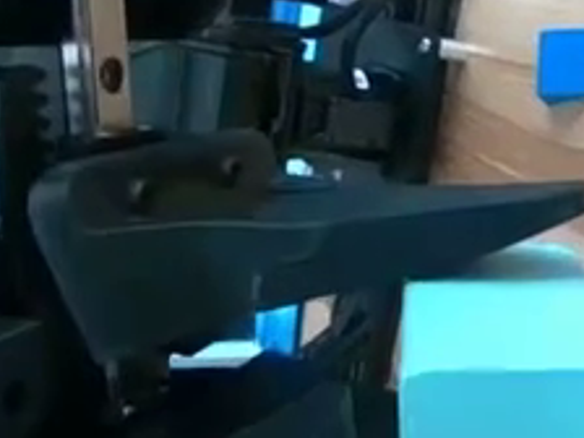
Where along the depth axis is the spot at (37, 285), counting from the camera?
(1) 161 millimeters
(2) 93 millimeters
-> 1
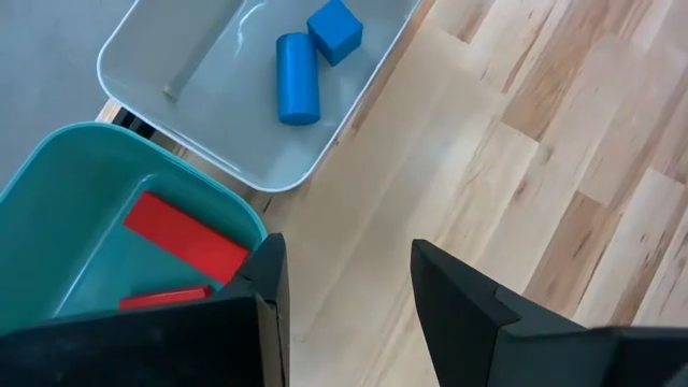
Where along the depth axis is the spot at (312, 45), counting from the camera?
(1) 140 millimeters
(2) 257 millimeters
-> 2
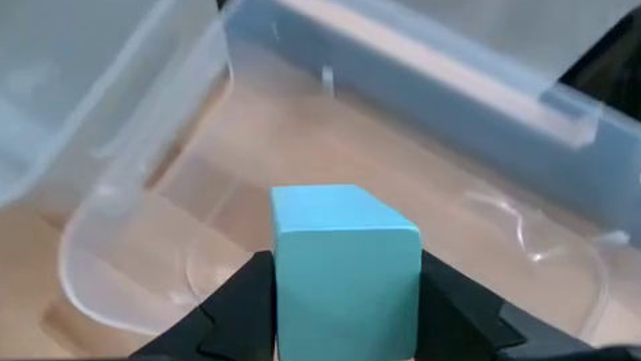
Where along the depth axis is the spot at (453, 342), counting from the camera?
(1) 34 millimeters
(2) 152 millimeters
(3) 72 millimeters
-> 3
